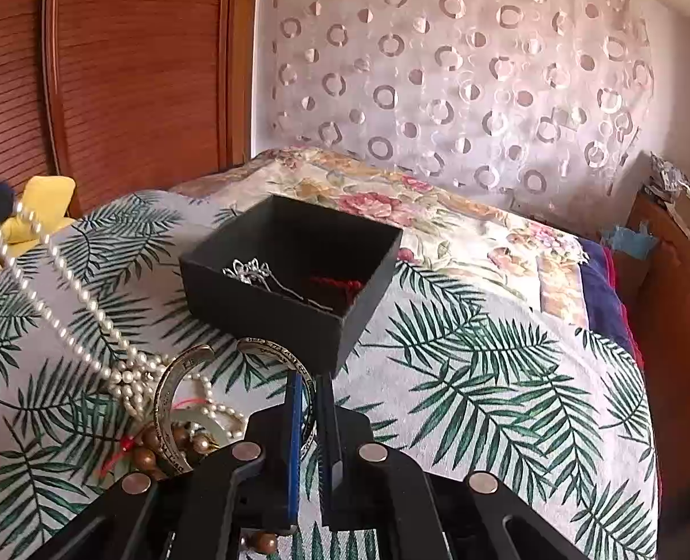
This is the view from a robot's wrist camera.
Estimate the camera's range to the spot at pixel [387, 231]. In centimeters, please. A rough figure will do. Approximately 29 centimeters.
Estimate the camera's range to the spot at pixel [128, 439]. In centimeters, please. A rough figure will do. Approximately 16 centimeters.
Estimate the camera's range to the spot at pixel [286, 317]. In centimeters, please. A rough figure will do. Approximately 21 centimeters.
Estimate the camera's range to the spot at pixel [38, 430]. In centimeters, please. A rough figure will do. Approximately 15 centimeters.
Estimate the camera's range to the spot at pixel [89, 257]. In centimeters, please. A rough figure will do. Approximately 31 centimeters.
